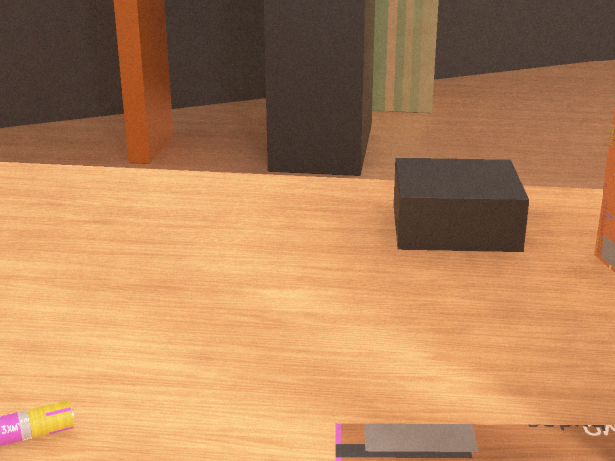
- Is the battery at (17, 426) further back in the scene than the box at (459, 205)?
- No
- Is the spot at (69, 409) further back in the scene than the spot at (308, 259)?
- No
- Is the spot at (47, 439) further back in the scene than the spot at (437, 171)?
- No
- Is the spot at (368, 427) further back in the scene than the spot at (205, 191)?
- No
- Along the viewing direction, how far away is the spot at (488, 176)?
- The depth is 86.6cm.
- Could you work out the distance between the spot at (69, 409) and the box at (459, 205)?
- The distance is about 39.6cm.
